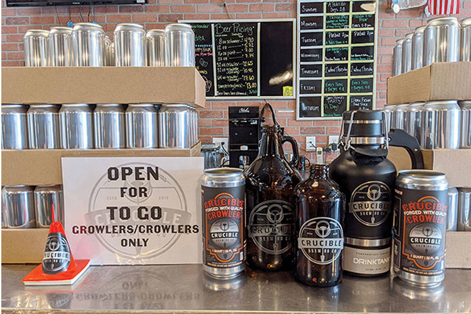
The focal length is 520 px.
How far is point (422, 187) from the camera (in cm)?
86.5
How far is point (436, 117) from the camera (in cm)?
94.2
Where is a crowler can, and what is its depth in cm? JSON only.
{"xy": [419, 226], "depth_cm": 87.3}
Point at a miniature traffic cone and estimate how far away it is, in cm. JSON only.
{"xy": [56, 260], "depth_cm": 93.1}
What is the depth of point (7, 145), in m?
0.991
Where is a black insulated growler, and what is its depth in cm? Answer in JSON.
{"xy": [369, 187], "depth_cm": 89.7}
